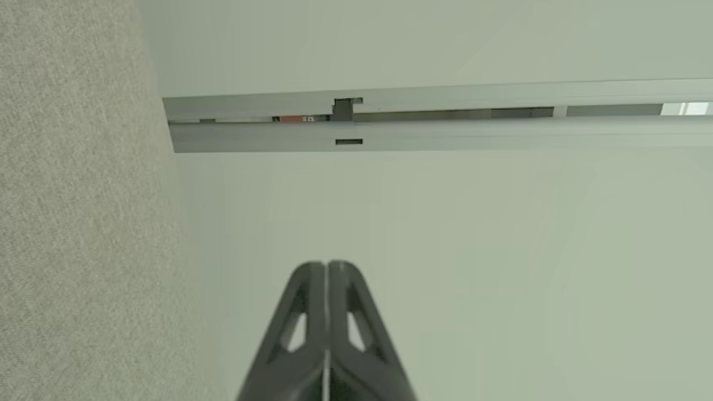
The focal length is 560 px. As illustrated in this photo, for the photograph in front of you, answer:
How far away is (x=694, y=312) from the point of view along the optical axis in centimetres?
77.4

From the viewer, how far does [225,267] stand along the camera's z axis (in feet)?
2.60

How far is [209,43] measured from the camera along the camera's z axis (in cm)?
63.7

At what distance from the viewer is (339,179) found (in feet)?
2.36

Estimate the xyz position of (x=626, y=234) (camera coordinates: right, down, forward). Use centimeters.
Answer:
(33.7, 4.3, 71.5)

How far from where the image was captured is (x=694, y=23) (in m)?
0.62

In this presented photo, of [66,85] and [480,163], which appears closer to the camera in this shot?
[66,85]

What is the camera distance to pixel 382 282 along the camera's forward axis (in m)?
0.79

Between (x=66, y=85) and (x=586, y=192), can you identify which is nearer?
(x=66, y=85)

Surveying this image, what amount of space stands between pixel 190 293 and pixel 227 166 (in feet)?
1.08

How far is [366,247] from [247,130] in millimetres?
223

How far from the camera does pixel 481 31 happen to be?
0.63m

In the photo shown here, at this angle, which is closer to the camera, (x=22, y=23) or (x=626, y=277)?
(x=22, y=23)

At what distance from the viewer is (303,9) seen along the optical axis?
61.3cm

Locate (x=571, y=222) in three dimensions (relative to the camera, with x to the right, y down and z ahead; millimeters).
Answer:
(268, 27, 712)

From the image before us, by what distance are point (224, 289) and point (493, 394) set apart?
0.45 metres

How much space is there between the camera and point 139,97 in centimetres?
33.4

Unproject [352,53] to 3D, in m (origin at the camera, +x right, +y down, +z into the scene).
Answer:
(-0.003, -0.164, 0.634)

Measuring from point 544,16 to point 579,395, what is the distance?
1.871 feet

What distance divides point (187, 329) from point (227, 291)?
41.7 cm

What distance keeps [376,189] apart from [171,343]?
0.40 meters
